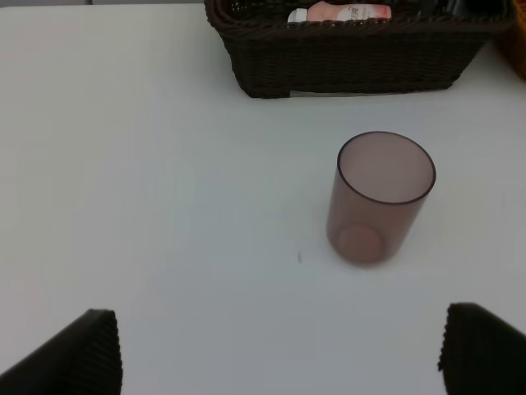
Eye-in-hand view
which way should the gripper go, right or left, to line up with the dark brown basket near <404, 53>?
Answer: right
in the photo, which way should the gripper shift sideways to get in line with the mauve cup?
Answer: right
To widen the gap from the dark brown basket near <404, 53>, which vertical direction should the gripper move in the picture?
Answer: down
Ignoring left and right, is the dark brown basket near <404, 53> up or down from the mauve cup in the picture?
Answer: up
